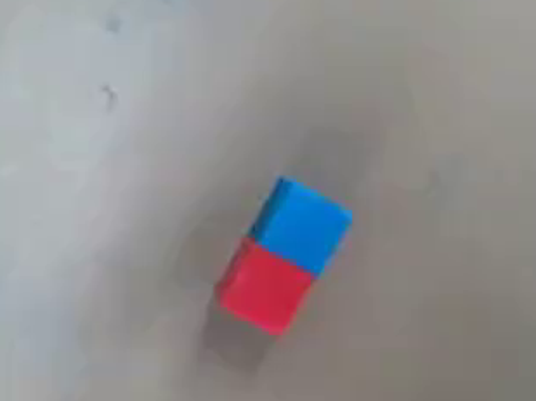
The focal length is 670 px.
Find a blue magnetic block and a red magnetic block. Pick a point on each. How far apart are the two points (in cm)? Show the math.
Blue magnetic block: pixel (300, 224), depth ≈ 31.7 cm
Red magnetic block: pixel (262, 289), depth ≈ 32.0 cm
Offset in the image plane ≈ 3.5 cm
Depth offset = 32.0 - 31.7 = 0.3 cm
Total distance = √(offset in the image plane² + depth offset²) = √(3.5² + 0.3²) = 3.5 cm
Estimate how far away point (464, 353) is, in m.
0.38
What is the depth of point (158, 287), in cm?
34.8
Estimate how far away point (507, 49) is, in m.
0.35
